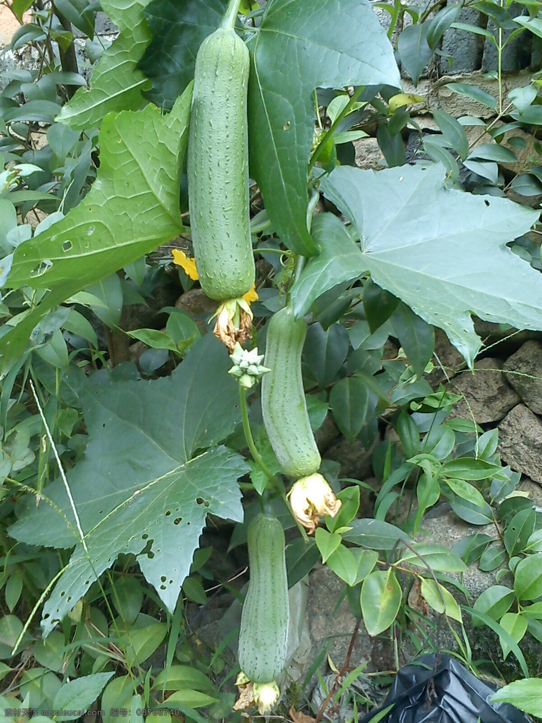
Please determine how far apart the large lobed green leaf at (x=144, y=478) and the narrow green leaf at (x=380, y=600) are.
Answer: 9.1 inches
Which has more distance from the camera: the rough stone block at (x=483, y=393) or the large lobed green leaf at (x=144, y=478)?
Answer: the rough stone block
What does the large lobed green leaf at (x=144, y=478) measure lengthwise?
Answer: 11.6 inches
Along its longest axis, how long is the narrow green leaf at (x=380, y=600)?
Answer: 2.2 inches
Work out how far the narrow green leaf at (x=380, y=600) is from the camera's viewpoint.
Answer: 25.7 inches
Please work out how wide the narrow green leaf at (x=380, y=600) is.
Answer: 1.3 inches
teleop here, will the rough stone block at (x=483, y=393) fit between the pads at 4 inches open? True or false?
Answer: true
